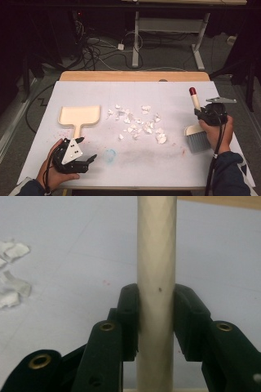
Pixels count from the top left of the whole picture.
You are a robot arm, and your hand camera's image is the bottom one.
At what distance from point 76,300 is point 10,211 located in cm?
20.2

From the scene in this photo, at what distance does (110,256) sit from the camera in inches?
8.69

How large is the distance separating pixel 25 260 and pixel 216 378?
23.7 cm

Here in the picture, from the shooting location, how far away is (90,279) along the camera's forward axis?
20.4cm

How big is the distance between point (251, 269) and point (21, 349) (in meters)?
0.256

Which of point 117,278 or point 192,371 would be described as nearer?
point 192,371

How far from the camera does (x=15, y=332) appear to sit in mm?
174

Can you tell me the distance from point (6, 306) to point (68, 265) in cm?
7.5

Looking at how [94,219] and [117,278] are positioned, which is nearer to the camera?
[117,278]

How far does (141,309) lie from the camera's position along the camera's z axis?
0.093 meters

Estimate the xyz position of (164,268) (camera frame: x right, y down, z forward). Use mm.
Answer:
(17, -13, 87)

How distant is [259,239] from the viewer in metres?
0.225

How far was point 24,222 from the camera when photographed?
0.264 metres

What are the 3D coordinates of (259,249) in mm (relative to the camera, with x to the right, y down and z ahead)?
(166, -57, 216)

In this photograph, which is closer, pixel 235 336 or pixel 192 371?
pixel 235 336

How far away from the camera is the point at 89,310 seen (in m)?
0.183

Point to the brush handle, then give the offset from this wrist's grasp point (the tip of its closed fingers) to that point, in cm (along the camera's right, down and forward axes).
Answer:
[156, 277], offset (-0.3, -1.4, -2.4)

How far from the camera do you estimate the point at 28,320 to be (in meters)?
0.180
